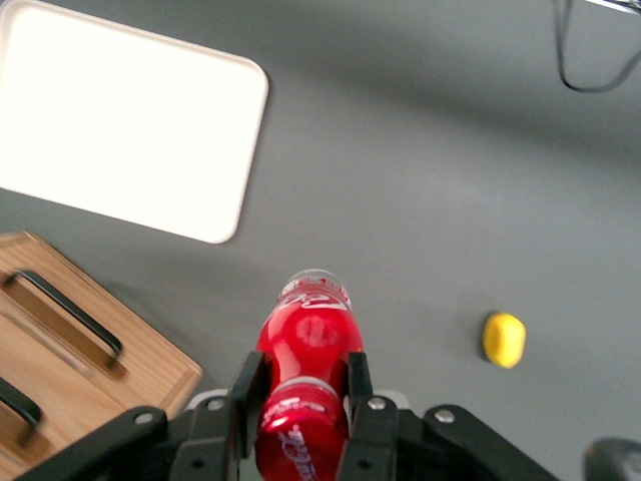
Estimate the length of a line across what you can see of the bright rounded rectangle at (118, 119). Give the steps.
Physical size ≈ 26.9 cm
Edge pixels: (94, 211), (142, 30)
Size in the image = √((142 - 94)² + (211 - 30)²) = 187 px
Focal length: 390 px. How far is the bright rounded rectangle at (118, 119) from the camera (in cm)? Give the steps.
Distance from the camera = focal length · physical size / size in the image = 390 · 26.9 / 187 = 56.1 cm
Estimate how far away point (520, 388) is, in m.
0.623
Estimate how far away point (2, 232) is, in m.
0.576
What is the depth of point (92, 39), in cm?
53.7
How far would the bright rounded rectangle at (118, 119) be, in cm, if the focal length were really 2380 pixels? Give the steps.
Distance from the camera = focal length · physical size / size in the image = 2380 · 26.9 / 187 = 342.4 cm
